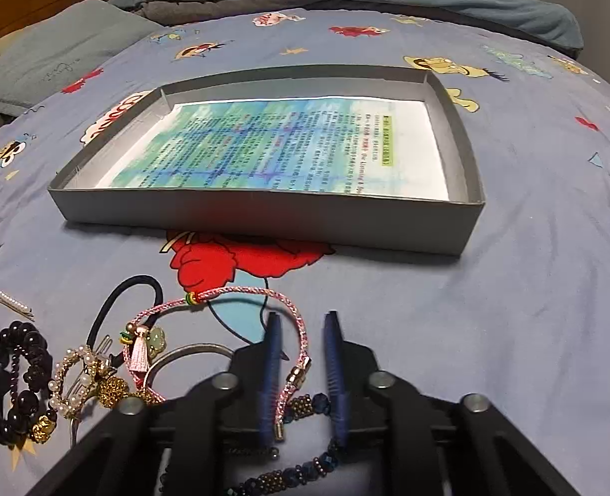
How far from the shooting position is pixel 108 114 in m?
0.34

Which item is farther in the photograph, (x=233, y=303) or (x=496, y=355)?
(x=233, y=303)

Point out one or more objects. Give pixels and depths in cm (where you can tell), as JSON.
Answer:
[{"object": "silver bangle", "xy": [187, 351]}, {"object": "black hair tie", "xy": [123, 293]}, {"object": "pink braided cord bracelet", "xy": [303, 340]}, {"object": "grey shallow box", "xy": [263, 215], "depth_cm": 14.8}, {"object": "wooden headboard", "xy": [3, 15]}, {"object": "blue-and-gold beaded bracelet", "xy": [298, 473]}]

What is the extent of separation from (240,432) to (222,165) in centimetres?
19.4

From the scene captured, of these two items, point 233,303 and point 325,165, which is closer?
point 233,303

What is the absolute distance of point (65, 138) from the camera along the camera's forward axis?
0.32 meters

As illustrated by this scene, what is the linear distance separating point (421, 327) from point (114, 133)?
0.31m

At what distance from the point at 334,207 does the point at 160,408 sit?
0.343ft

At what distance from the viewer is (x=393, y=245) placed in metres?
0.15

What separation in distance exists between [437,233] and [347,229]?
0.140ft

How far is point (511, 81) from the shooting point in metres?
0.33

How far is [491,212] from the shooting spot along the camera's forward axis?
0.532ft

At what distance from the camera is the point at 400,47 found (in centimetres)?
43.3

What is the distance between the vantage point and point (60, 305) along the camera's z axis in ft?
0.48

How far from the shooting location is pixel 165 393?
110mm

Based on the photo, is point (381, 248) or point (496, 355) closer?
point (496, 355)

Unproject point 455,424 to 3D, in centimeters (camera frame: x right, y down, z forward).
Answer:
(4.0, 4.6, 6.4)

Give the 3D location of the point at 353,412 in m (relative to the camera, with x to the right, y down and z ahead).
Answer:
(0.013, 0.042, 0.071)
